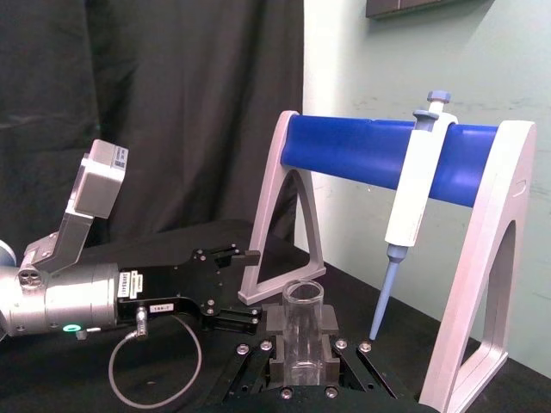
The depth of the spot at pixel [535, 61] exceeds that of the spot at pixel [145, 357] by 158 millimeters.
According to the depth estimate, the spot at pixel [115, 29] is 653 millimeters from the camera.
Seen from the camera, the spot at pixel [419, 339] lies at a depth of 444 millimeters.
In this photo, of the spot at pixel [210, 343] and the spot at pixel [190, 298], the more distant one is the spot at pixel [210, 343].
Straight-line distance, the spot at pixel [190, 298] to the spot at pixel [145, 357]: 144 millimeters.
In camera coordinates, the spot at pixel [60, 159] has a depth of 655 millimeters.
